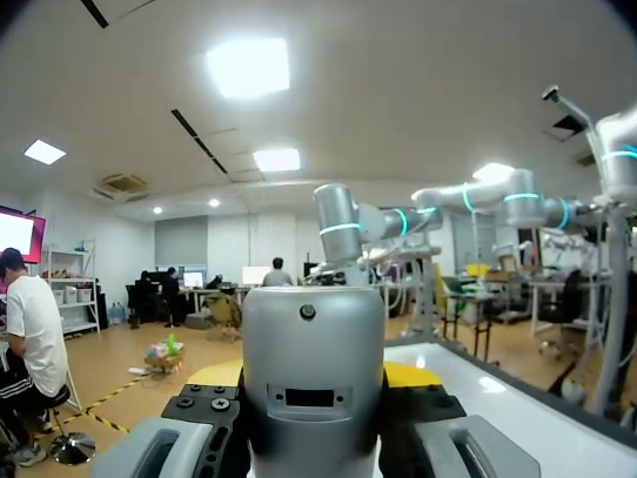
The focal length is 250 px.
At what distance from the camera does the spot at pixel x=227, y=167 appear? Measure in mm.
3462
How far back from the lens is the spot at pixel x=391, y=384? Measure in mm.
77
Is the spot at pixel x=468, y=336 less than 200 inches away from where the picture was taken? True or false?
true
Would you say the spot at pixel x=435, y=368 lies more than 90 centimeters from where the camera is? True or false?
false
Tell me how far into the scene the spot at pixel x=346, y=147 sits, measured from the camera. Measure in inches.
123.3
